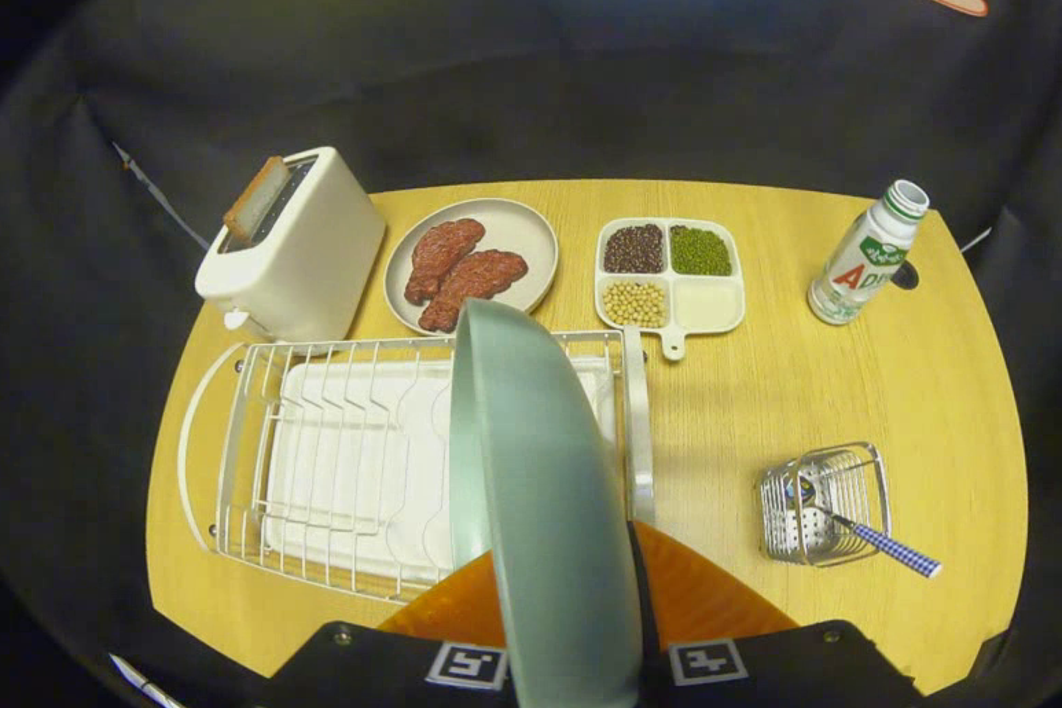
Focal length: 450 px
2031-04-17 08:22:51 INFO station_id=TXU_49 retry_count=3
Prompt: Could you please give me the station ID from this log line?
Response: It is TXU_49.

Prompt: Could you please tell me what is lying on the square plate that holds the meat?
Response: The plate is actually round, and it holds two pieces of what looks like raw red meat.

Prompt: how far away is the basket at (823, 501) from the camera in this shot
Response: It's 33.8 cm away.

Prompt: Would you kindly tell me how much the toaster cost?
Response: Sorry, I can't tell from the photo.

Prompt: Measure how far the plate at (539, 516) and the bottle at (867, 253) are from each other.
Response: Close to 38.7 cm.

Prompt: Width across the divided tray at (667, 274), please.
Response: That'd be about 16.1 cm.

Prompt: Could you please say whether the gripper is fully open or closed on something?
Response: The gripper is closed on a pale green dish held between its orange fingers.

